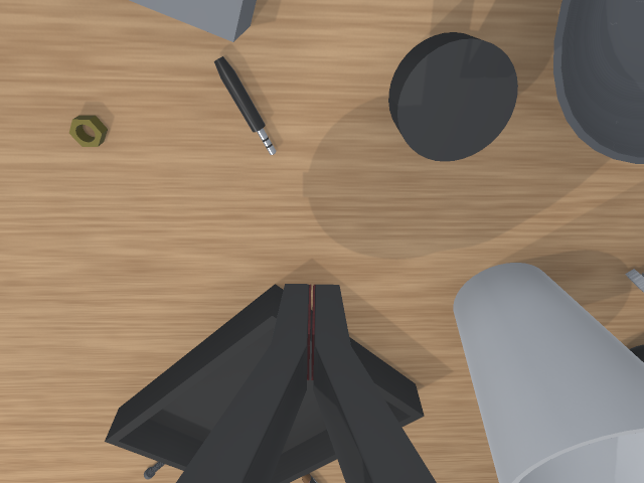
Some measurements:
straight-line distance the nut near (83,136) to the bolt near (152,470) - 32.7cm
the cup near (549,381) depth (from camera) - 16.6cm
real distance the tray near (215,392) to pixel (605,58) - 31.8cm
